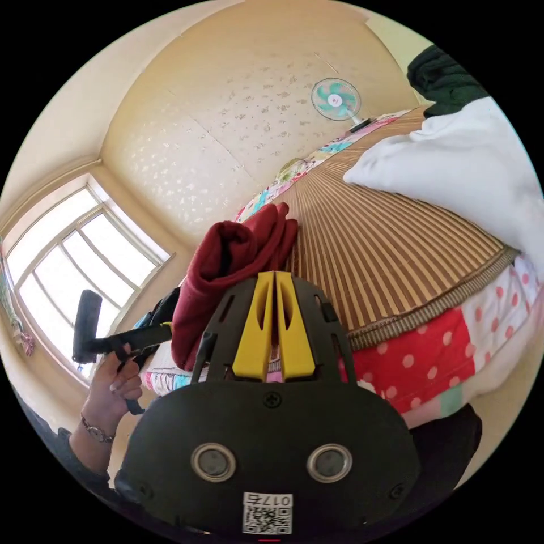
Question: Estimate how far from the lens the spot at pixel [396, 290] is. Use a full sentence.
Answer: The camera is separated from the spot at pixel [396, 290] by 9.1 cm.

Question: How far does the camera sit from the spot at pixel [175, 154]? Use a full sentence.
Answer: From the viewpoint of this photo, the spot at pixel [175, 154] is 118.6 cm away.

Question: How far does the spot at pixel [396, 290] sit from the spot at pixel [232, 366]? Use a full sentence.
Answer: Measured point to point, the spot at pixel [232, 366] and the spot at pixel [396, 290] are 11.5 cm apart.

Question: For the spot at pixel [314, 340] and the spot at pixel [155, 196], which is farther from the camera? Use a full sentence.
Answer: Between the spot at pixel [314, 340] and the spot at pixel [155, 196], the greater distance from the camera belongs to the spot at pixel [155, 196].

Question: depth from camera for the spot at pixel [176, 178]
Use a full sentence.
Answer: The spot at pixel [176, 178] is at a depth of 137.4 cm.

